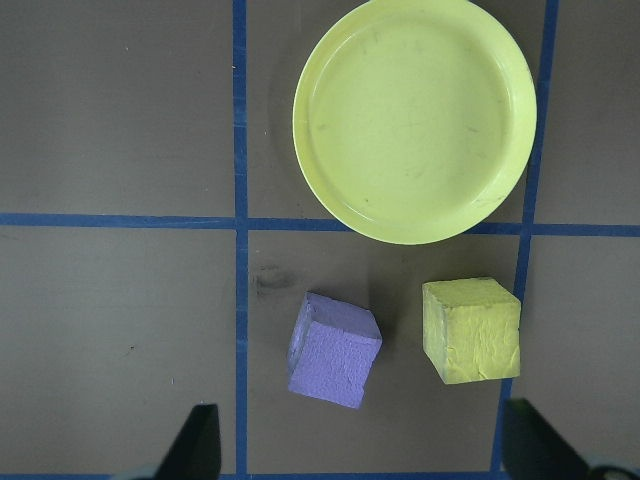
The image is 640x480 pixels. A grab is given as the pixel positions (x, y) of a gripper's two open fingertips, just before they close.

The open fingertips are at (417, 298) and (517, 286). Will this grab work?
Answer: Yes

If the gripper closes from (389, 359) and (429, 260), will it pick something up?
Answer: No

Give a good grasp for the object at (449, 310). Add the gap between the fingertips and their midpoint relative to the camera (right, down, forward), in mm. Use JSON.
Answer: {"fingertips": [[412, 341], [521, 313]], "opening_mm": 90, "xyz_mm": [115, 71, 371]}

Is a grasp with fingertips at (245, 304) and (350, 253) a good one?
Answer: No

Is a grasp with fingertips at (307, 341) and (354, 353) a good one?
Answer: No

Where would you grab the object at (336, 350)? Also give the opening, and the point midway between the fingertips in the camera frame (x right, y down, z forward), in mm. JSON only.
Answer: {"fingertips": [[285, 334], [376, 359]], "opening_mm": 76, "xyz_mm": [6, 85, 366]}

